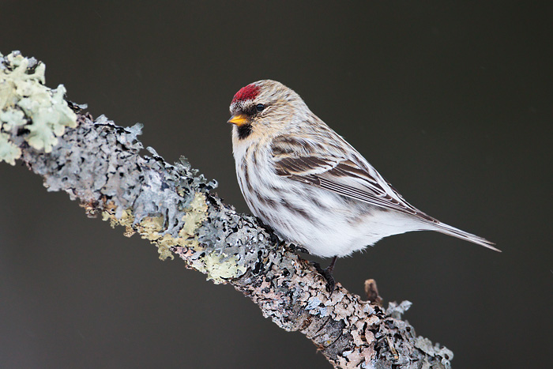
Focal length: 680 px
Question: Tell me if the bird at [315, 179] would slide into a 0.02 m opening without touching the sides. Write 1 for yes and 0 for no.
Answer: 0

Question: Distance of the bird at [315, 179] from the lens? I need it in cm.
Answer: 27.4

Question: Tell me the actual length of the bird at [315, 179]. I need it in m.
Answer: 0.123

